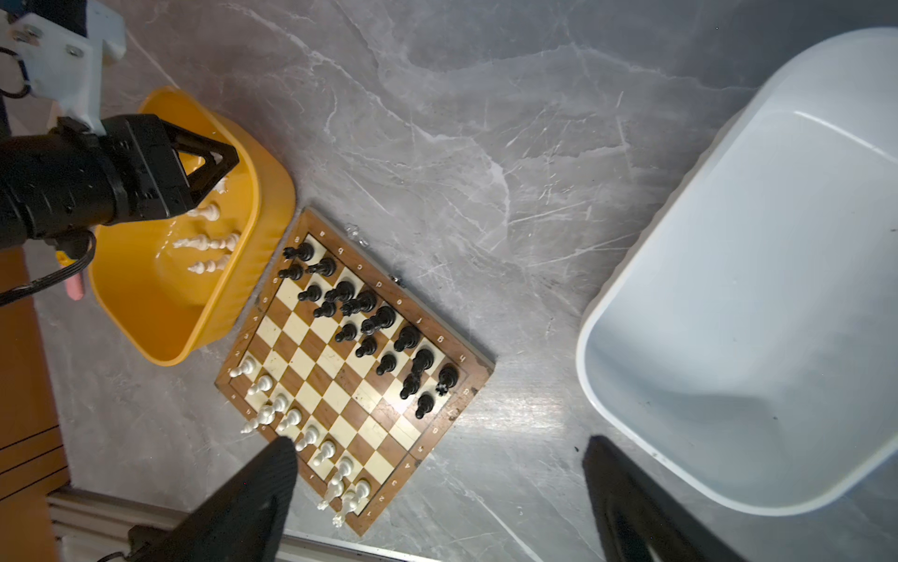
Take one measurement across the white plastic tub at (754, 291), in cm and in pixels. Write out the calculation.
True size ~ 22.0 cm
Edge pixels: (737, 116), (737, 510)
Size in pixels = 510 - 116 = 394 px
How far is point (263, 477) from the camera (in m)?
0.079
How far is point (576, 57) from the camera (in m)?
0.251
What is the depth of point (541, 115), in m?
0.263
